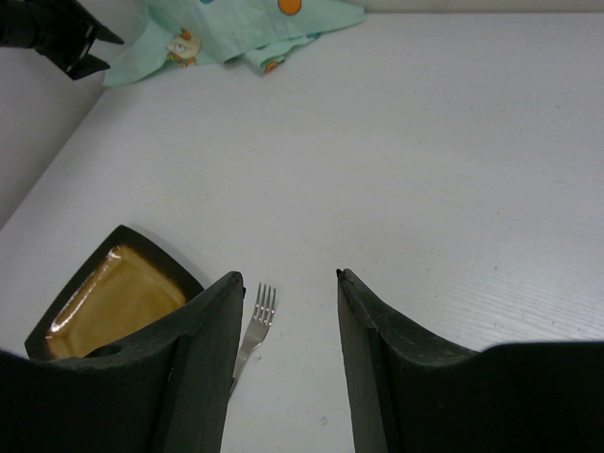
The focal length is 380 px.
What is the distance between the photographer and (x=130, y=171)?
1.937 feet

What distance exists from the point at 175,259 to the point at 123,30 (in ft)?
1.80

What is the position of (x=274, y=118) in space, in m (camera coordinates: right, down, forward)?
(-0.038, -0.151, 0.537)

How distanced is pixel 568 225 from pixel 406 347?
0.35 m

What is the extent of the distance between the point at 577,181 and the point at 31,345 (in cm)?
63.9

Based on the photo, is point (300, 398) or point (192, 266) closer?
point (300, 398)

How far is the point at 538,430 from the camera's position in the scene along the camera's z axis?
1.14 inches

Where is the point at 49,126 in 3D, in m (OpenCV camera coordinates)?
(-0.456, -0.181, 0.687)

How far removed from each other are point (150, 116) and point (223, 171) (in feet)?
0.71

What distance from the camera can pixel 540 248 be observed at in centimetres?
34.5

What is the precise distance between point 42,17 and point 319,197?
432mm

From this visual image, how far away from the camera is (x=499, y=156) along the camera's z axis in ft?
1.30

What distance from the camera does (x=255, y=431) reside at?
35.8 cm

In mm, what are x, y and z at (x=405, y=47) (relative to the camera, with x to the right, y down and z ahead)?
(140, -242, 516)

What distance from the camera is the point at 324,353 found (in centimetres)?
36.9

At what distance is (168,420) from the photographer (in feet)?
0.21

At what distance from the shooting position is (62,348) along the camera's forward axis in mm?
465

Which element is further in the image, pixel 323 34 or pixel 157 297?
pixel 323 34

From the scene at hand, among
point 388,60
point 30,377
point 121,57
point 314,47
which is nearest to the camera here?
point 30,377

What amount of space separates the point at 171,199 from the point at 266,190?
0.15 meters

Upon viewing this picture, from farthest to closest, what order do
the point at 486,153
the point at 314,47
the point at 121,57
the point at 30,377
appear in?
the point at 121,57
the point at 314,47
the point at 486,153
the point at 30,377

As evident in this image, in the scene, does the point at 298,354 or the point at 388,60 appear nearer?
the point at 298,354

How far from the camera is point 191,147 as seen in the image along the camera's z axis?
568 mm
